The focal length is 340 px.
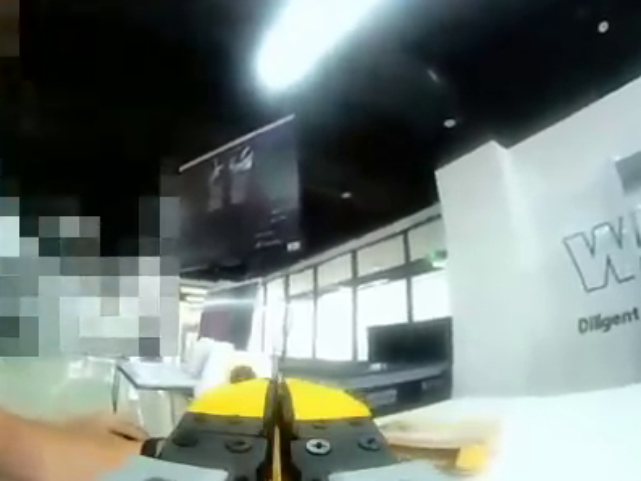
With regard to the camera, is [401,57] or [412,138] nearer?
[401,57]

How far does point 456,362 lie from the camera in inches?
101.95

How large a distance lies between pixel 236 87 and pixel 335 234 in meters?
2.754

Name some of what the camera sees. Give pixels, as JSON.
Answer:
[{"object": "white wall panel", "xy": [619, 265]}]

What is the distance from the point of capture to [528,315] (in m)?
2.217

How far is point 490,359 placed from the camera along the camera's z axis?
7.714 feet

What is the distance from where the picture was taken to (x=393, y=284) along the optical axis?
4202 millimetres

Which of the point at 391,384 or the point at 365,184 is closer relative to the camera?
the point at 391,384

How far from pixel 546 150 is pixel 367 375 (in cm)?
228.8

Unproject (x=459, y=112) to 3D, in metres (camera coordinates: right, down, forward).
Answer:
(1.187, -1.038, 2.550)

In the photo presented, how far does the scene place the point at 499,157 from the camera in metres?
2.588

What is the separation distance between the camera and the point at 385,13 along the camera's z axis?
5.944 ft

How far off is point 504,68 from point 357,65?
115.3 centimetres

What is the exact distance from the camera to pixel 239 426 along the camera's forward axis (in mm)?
82

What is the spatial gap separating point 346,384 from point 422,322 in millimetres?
1536

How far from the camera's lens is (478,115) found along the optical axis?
255.0 centimetres

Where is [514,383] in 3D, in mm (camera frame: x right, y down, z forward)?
(1498, 1088, 2143)

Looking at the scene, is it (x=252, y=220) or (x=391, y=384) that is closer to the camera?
(x=252, y=220)
